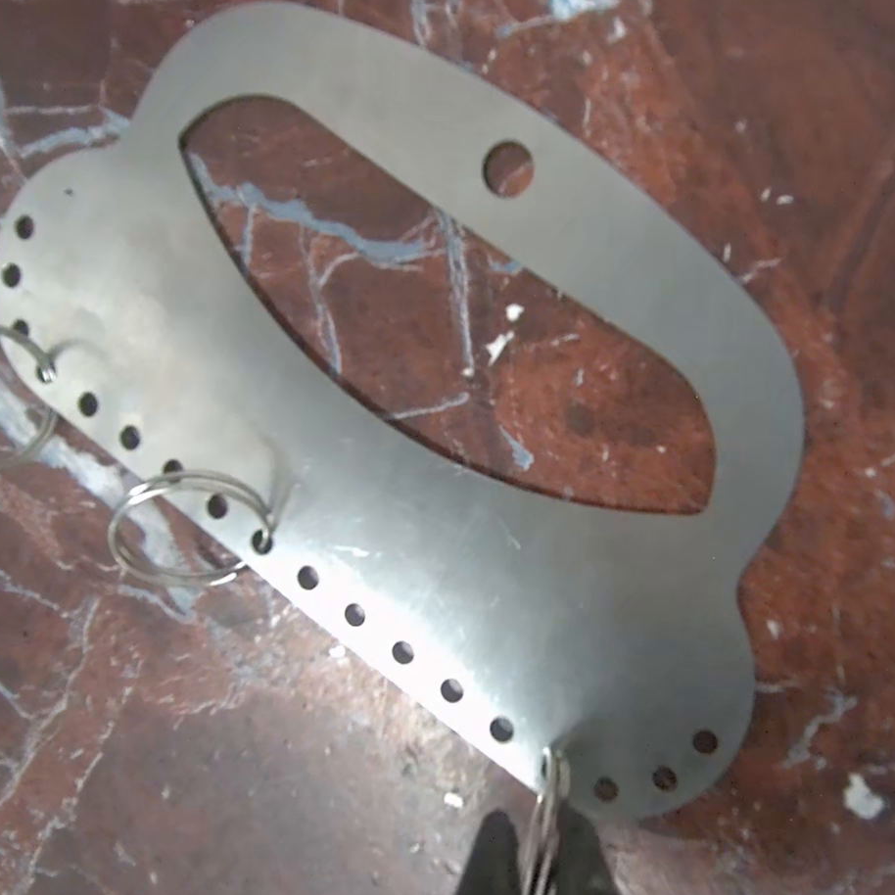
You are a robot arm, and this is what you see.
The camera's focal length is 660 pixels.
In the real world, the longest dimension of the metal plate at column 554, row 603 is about 12.9 cm.
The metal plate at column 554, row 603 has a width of 8.5 cm.
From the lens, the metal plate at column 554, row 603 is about 10.7 cm away.
